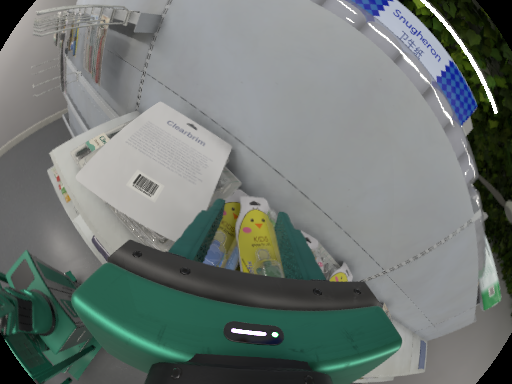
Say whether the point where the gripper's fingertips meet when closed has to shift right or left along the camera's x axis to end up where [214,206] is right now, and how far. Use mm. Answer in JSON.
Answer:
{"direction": "left", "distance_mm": 35}

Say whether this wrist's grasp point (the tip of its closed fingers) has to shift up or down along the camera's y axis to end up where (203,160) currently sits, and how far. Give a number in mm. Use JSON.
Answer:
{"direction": "up", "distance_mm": 82}

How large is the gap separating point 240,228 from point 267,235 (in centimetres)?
5.3

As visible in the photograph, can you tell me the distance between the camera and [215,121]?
35.1 cm

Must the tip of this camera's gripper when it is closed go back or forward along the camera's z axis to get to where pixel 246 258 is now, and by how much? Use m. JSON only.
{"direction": "forward", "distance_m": 0.066}

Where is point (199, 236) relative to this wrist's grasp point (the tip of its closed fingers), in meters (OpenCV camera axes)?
(-0.032, 0.003, -0.095)

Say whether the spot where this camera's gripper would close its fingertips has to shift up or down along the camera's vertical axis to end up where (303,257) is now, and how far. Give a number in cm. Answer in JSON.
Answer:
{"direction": "down", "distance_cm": 1.9}

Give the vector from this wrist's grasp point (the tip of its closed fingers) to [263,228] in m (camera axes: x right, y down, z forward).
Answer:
(0.021, 0.042, 0.121)

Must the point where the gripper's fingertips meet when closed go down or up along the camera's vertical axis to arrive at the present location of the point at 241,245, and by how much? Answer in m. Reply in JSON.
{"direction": "down", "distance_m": 0.062}

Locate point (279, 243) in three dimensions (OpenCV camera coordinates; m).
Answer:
(0.023, 0.050, 0.166)

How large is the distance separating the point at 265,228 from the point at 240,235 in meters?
0.056

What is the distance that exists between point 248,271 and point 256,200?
0.153m

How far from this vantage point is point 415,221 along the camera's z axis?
276 mm

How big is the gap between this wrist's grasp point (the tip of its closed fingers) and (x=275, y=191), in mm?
193

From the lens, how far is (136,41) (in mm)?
285

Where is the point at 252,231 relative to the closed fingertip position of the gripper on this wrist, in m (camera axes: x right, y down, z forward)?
(0.000, 0.044, 0.106)

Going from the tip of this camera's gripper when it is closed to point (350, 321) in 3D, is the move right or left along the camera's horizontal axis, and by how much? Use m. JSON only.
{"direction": "right", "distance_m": 0.044}

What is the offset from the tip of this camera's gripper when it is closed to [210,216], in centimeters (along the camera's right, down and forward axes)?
(-3.2, -0.6, -6.0)

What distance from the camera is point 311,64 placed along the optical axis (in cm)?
22.1

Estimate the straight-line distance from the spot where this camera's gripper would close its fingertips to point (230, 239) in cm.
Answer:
11.7
